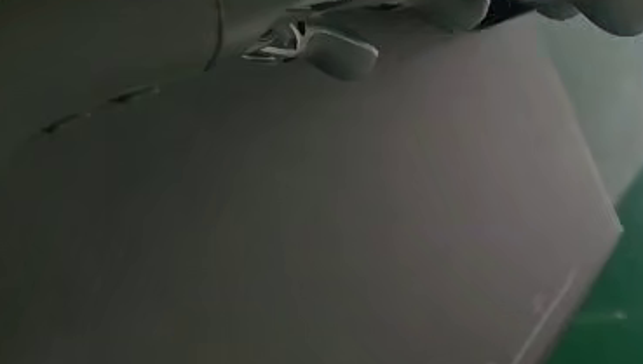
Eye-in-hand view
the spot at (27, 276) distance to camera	20 centimeters
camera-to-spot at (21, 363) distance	19 centimeters
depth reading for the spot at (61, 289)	20 centimeters
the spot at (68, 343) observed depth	20 centimeters
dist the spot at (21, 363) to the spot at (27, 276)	2 centimeters
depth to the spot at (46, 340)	20 centimeters
